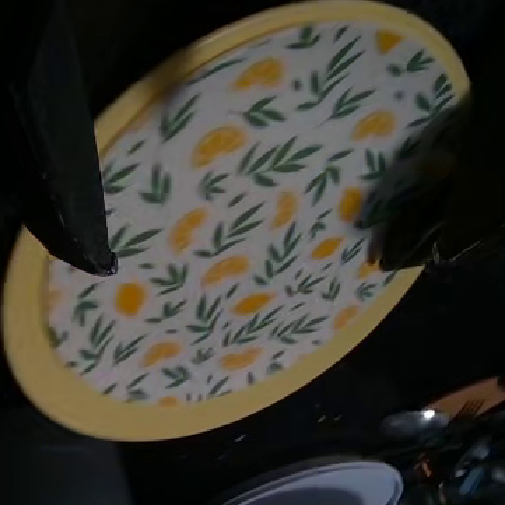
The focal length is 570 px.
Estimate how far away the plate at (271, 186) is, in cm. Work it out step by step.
Actual size ≈ 17.9 cm
Edges: (45, 413), (430, 28)
Apparent size = √((430 − 45)² + (413 − 28)²) = 544 px
Depth = focal length × actual size / apparent size = 570 × 17.9 / 544 = 18.8 cm
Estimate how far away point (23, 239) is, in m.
0.158
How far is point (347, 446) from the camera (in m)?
0.400
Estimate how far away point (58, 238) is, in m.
0.085
